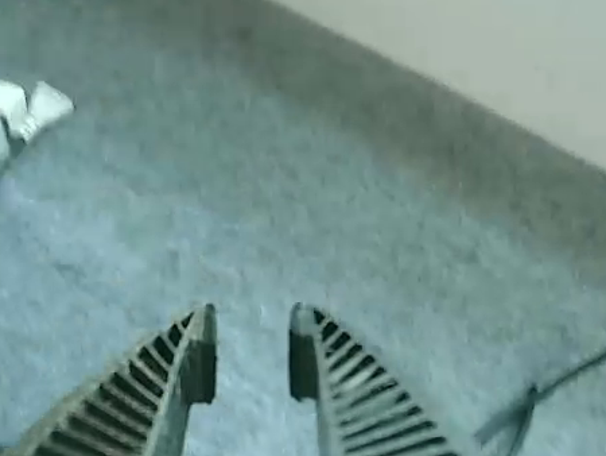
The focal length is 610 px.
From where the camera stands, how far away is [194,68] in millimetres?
428

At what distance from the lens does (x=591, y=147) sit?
0.47m

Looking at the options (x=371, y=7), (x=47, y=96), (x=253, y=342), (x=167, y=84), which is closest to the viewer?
(x=253, y=342)

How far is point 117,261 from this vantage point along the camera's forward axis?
1.053 feet

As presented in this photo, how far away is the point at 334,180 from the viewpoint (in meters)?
0.40

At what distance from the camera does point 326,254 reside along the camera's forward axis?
363mm

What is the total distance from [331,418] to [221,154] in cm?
30.7

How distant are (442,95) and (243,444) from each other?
31.8 centimetres

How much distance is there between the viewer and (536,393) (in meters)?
0.34

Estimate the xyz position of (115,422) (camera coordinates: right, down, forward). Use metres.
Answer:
(-0.029, 0.030, 0.096)

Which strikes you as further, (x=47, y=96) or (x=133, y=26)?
(x=133, y=26)

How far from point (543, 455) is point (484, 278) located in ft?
0.34

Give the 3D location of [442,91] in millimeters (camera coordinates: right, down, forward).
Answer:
(111, -109, 487)

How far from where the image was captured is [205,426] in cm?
28.5

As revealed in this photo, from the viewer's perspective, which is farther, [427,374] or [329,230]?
[329,230]

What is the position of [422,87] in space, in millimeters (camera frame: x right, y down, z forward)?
(95, -112, 484)

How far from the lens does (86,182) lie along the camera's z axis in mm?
345

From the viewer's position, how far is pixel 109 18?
1.432 feet

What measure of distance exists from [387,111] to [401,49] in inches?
2.40

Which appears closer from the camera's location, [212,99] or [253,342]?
[253,342]

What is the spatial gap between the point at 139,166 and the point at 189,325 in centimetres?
25.8

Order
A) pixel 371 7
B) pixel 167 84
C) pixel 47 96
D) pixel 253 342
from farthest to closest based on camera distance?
pixel 371 7 → pixel 167 84 → pixel 47 96 → pixel 253 342

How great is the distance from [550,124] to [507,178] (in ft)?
0.21
